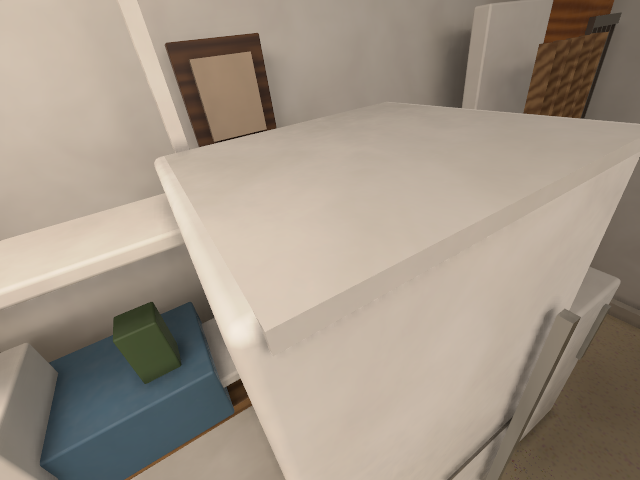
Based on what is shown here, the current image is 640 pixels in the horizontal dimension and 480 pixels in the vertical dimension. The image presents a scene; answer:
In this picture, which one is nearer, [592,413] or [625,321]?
[592,413]

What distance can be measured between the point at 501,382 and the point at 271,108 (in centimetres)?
111.4

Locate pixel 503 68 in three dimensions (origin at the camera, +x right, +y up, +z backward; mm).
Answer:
(839, 784, -1363)

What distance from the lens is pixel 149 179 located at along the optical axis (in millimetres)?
1102

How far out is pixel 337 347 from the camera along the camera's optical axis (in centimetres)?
30.5

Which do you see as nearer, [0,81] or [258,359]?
[258,359]

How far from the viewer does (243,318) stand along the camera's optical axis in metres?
0.247

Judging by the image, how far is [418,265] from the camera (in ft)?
0.987

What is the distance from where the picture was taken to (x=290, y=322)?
0.240m

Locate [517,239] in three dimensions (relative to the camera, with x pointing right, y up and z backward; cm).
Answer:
(27.8, 0.1, -42.0)

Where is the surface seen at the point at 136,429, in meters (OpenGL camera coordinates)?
(-0.473, -0.488, -0.768)

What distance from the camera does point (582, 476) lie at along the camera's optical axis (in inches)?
61.25

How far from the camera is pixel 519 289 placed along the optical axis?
507mm

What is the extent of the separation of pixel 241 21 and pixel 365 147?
81.5 centimetres

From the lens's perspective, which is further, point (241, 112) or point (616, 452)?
point (616, 452)

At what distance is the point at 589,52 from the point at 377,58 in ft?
2.695

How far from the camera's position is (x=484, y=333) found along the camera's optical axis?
508 millimetres

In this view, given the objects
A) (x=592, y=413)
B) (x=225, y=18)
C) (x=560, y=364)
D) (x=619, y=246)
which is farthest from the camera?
(x=619, y=246)

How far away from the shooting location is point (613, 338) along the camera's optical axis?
7.165 ft

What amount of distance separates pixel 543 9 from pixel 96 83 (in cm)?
182.8

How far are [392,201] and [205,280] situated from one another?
246mm

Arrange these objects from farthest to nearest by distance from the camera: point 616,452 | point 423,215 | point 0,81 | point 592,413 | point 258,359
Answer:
point 592,413 > point 616,452 > point 0,81 > point 423,215 > point 258,359

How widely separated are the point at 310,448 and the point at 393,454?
24.8cm
